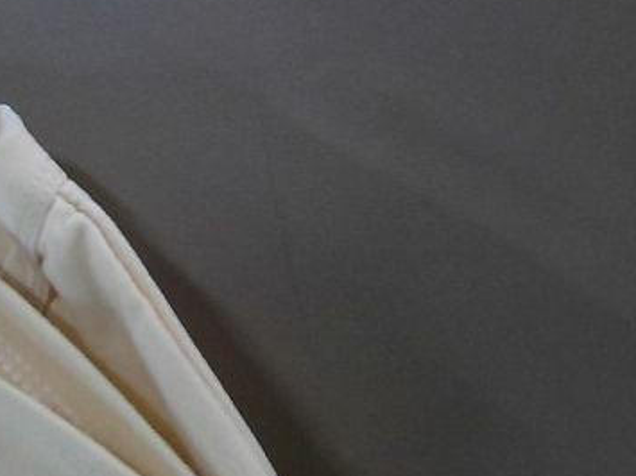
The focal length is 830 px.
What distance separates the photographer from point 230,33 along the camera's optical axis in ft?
0.699

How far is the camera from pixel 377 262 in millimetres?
206

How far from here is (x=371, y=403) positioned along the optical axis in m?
0.206

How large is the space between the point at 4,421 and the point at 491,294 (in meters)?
0.115

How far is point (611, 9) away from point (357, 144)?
0.214 ft

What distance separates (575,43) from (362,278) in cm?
7.4

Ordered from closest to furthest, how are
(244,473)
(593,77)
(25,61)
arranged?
1. (244,473)
2. (593,77)
3. (25,61)

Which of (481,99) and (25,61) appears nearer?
(481,99)

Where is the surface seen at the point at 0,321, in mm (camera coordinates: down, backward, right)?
(20, -188, -74)

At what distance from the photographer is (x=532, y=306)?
0.656 ft

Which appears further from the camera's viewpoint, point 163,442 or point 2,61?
point 2,61

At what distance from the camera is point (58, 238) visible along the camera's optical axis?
198 millimetres

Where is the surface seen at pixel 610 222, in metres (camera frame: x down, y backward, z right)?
(-0.004, -0.197, 0.066)

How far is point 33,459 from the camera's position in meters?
0.171

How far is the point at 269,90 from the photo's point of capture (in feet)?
0.693

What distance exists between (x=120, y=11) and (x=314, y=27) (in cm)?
5.3

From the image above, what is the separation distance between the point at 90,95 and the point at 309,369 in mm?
94

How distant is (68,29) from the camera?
0.221 meters

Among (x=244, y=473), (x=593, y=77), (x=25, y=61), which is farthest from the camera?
(x=25, y=61)

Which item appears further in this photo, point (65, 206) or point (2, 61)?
point (2, 61)

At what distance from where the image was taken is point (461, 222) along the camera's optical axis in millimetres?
203

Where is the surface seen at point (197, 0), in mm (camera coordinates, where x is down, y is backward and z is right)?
(-62, -215, -31)

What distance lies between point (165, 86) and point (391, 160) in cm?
6.3
